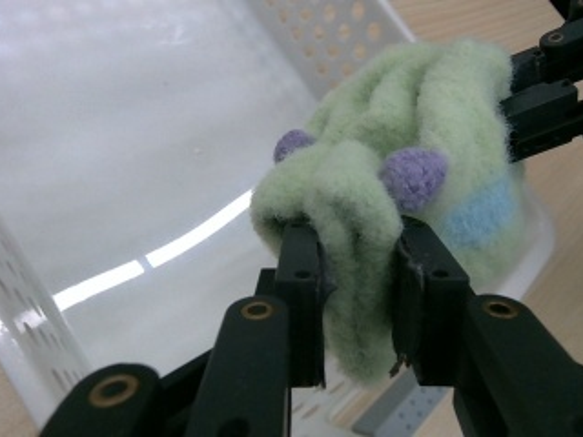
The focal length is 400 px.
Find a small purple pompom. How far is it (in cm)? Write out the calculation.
Position in the image: (414, 166)
Edge pixels: (393, 153), (434, 194)
Apparent size = √((434 − 393)² + (194 − 153)²) = 58 px
Physical size ≈ 1.3 cm
Depth = focal length × physical size / apparent size = 400 × 1.3 / 58 = 9.0 cm
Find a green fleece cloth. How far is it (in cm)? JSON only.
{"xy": [447, 77], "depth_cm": 10.7}
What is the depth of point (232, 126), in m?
0.241
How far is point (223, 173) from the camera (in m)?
0.226
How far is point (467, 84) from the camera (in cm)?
10.6
